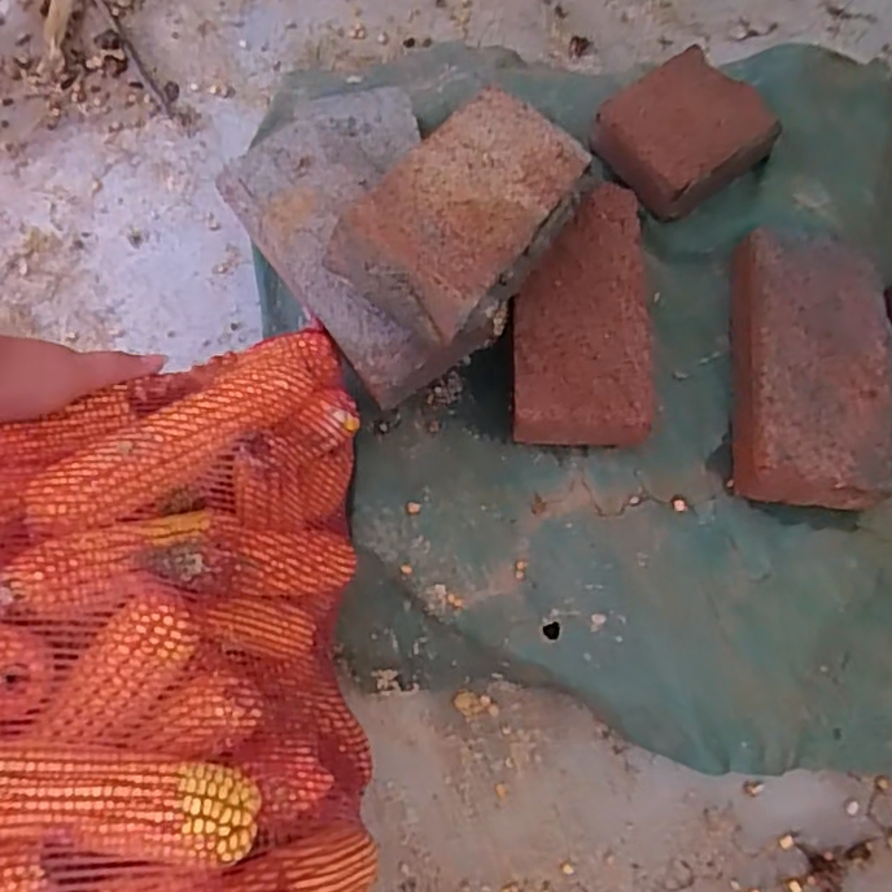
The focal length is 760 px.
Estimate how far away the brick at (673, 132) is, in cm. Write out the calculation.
Edges: (617, 178), (750, 85)
Real size ~ 14.6 cm
Apparent size = sqrt((750 - 617)**2 + (178 - 85)**2) = 162 px
Distance = focal length * real size / apparent size = 760 * 14.6 / 162 = 68.5 cm
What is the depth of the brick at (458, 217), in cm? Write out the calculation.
Edges: (543, 118), (372, 304)
Real size ~ 19.4 cm
Apparent size = sqrt((543 - 372)**2 + (304 - 118)**2) = 253 px
Distance = focal length * real size / apparent size = 760 * 19.4 / 253 = 58.3 cm
